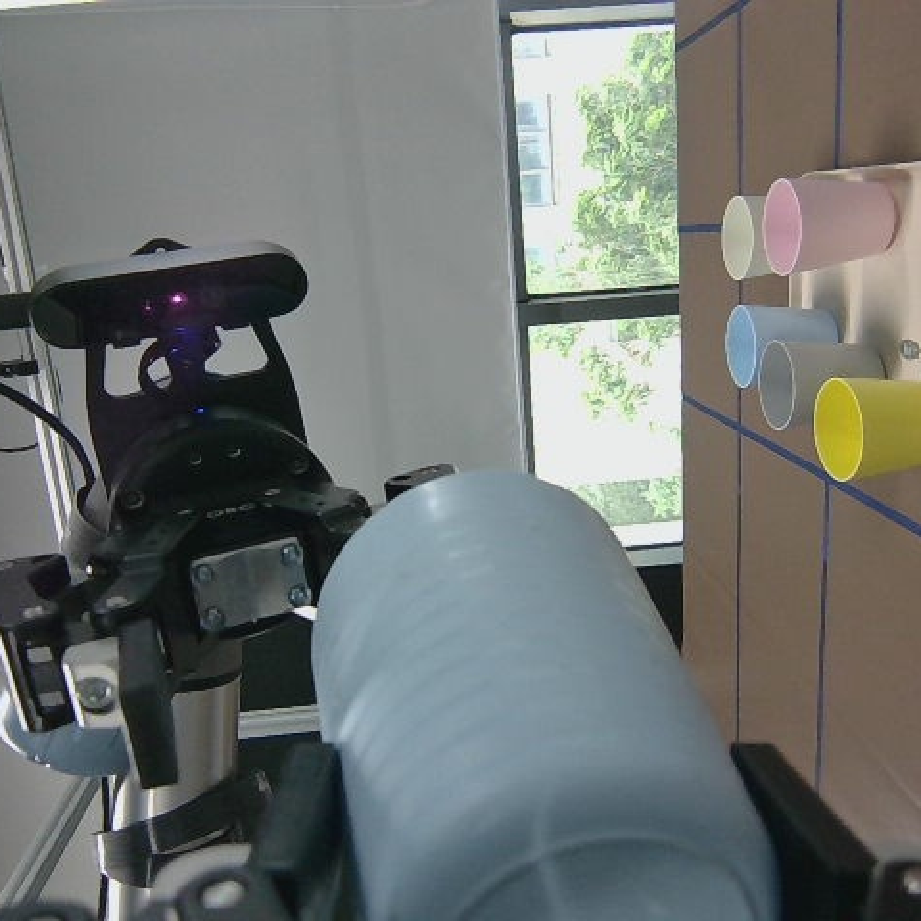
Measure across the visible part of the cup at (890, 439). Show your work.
Physical size ≈ 6.4 cm
Opposite edges: (890, 380), (890, 471)
Apparent size = 471 - 380 = 91 px
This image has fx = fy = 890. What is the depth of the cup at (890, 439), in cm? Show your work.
Depth = focal length × physical size / apparent size = 890 × 6.4 / 91 = 62.6 cm
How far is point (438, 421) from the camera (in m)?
1.857
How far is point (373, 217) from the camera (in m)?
1.712
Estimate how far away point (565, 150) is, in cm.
216.8
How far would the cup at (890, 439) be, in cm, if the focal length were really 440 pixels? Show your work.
Depth = focal length × physical size / apparent size = 440 × 6.4 / 91 = 30.9 cm
